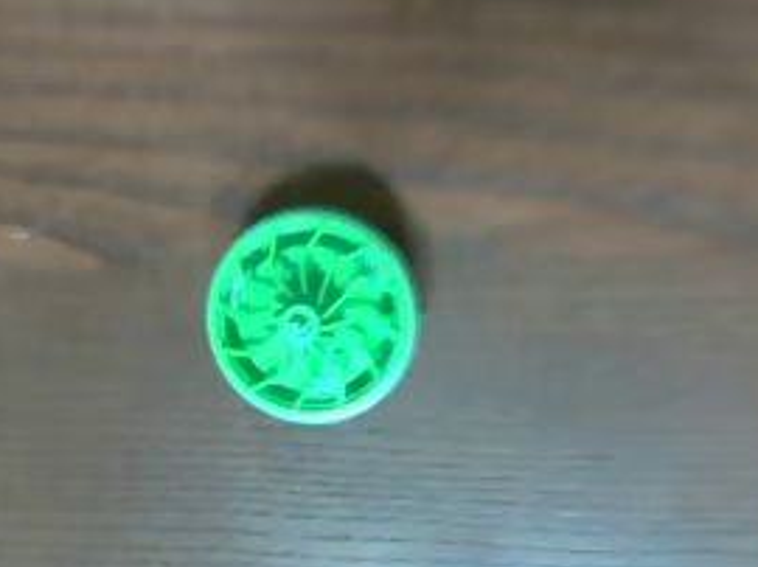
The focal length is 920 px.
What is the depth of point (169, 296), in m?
0.245
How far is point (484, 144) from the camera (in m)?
0.232
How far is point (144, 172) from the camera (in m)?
0.240
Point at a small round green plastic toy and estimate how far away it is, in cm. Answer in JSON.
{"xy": [313, 287], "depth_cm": 21.7}
